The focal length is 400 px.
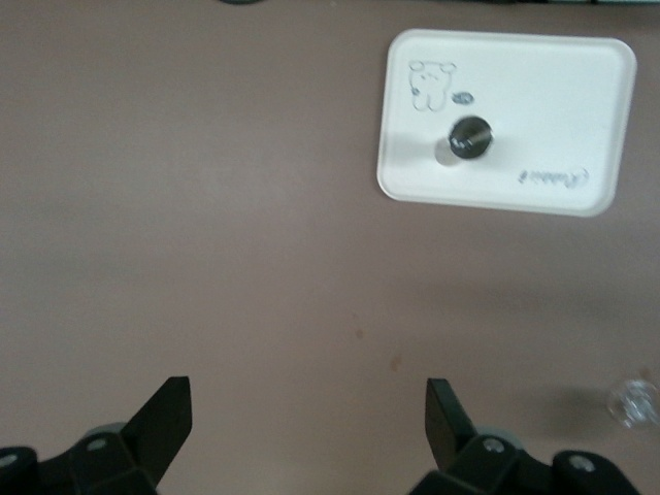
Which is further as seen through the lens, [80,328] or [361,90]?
[80,328]

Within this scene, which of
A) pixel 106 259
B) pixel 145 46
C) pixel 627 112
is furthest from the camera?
pixel 106 259

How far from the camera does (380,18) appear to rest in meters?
0.529

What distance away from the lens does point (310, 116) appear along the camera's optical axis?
1.811 ft

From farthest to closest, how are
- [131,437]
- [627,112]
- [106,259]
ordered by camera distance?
[106,259]
[627,112]
[131,437]

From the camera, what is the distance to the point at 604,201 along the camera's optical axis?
527mm

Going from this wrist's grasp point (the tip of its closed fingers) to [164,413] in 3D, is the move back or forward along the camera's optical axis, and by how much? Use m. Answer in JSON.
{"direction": "back", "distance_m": 0.036}

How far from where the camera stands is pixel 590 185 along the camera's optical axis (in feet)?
1.729

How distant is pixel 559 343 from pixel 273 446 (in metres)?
0.448

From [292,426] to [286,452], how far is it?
0.146ft

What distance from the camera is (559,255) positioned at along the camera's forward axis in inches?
21.38

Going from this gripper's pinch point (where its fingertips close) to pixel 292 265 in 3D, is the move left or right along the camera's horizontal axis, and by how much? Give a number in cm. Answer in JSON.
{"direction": "left", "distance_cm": 4.9}

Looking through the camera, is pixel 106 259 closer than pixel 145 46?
No

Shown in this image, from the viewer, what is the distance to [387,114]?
1.777ft

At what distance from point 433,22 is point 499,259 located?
33.0 cm

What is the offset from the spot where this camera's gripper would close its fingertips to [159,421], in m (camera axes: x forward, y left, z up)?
(-0.040, 0.044, 0.009)

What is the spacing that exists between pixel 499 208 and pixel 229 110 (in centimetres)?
39.8

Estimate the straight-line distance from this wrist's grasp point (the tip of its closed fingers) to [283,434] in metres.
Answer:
0.502

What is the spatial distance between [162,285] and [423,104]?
457 mm

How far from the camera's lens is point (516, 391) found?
571 mm

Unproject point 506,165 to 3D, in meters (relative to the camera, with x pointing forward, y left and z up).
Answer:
(0.535, -0.233, 0.116)

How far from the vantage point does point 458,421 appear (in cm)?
11.8

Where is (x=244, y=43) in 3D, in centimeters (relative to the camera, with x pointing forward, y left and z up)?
(54.9, 12.2, 28.8)

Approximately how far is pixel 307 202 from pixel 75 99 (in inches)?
14.69

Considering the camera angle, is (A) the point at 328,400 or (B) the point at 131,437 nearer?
(B) the point at 131,437

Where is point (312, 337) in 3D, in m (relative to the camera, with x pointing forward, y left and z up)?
(0.589, 0.030, -0.126)

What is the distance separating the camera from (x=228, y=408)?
0.615 metres
